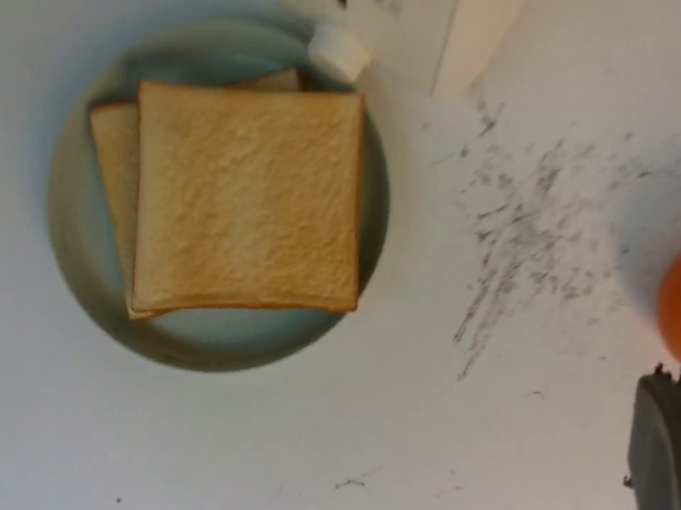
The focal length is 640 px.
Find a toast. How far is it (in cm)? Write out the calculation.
Pixel: (250, 185)
Edge pixels: (138, 196), (358, 203)
Apparent span = sqrt((358 - 138)^2 + (203 - 196)^2) = 220 px
Actual span ≈ 11.6 cm
Distance = focal length * actual span / apparent span = 640 * 11.6 / 220 = 33.7 cm
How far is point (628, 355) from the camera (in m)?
0.386
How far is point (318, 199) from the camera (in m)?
0.343
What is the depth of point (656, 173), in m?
0.391
